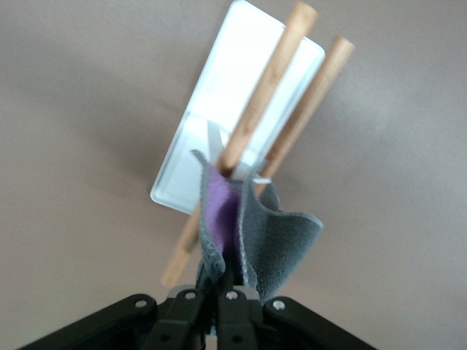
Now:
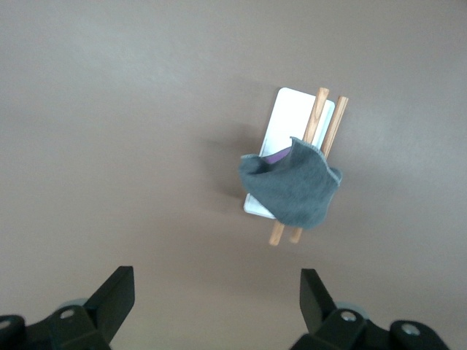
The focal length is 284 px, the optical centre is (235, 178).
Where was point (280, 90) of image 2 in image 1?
[234, 3]
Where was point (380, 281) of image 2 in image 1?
[326, 304]
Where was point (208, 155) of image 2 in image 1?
[93, 102]
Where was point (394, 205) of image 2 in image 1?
[370, 221]
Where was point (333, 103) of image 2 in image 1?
[321, 51]
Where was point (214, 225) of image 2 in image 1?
[102, 212]
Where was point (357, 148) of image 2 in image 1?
[342, 134]
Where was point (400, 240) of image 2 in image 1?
[364, 263]
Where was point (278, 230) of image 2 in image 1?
[177, 264]
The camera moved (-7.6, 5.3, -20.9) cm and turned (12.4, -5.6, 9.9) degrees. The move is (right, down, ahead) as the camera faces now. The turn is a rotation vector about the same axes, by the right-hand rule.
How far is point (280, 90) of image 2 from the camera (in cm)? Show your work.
Match in image 1: (234, 3)
Lens distortion: small
Without the rotation = (234, 3) rotated by (-12.4, 5.6, -9.9) degrees = (238, 79)
Disparity in x = 238 - 280 = -42 px
Pixels from centre = 238 - 235 = 3 px
Depth = (focal length * move right - pixels from centre * move ahead) / disparity = (284 * (-7.6) - 3 * (-20.9)) / (-42) = (-2158.4 - (-62.7)) / (-42) = -2095.7 / (-42) = 49.9 cm
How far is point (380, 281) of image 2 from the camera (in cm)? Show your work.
Match in image 1: (326, 304)
Lens distortion: small
Without the rotation = (326, 304) rotated by (-12.4, 5.6, -9.9) degrees = (402, 370)
Disparity in y = 370 - 281 = 89 px
Pixels from centre = 370 - 178 = 192 px
Depth = (focal length * move down - pixels from centre * move ahead) / disparity = (284 * 5.3 - 192 * (-20.9)) / 89 = (1505.2 - (-4012.8)) / 89 = 5518 / 89 = 62.0 cm
